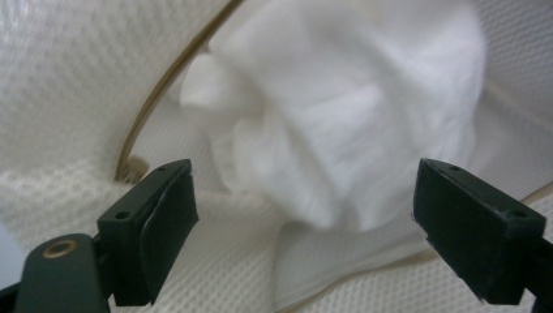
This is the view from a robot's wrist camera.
### What's the distance from my viewpoint to the spot at (444, 125), in centimeters?
10.6 cm

### In terms of depth, which comes first from the camera: the spot at (361, 84) or the spot at (440, 184)?
The spot at (440, 184)

### is the spot at (508, 89) nearer to camera compared to the spot at (518, 214)
(Y/N)
N

### I'm checking: the spot at (389, 80) further than 6 cm from the camera? (Y/N)
Y

### I want to know how far the spot at (151, 287) is from the camera. In centimeters, please.
6.8 cm

